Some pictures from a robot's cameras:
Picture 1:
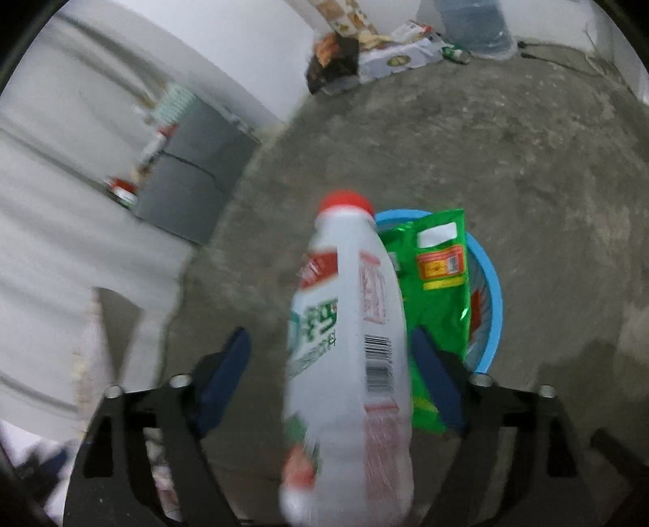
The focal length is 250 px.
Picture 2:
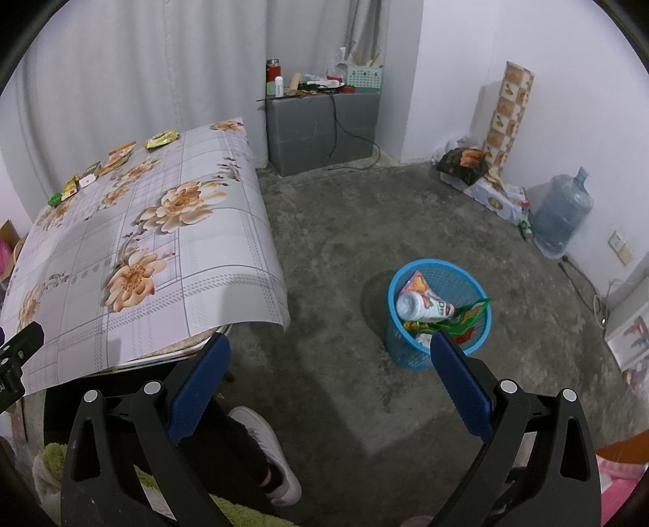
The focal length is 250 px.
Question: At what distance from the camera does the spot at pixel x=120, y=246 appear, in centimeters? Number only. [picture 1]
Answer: 81.2

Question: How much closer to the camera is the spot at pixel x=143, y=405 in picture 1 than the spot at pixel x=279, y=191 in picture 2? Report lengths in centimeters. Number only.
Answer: 105.3

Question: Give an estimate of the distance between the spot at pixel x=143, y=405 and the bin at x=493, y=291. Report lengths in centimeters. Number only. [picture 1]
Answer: 26.3

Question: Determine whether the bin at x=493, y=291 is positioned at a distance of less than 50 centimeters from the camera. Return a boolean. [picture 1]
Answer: True

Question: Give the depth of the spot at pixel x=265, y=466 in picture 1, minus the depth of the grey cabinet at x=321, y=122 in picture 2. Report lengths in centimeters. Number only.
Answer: -52.1

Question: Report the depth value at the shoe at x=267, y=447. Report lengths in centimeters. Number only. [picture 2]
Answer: 41.3

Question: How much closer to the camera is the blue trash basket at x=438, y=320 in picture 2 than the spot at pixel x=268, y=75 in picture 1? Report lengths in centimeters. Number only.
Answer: 29.6

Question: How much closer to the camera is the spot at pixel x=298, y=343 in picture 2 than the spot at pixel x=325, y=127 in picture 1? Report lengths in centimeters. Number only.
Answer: 15.9

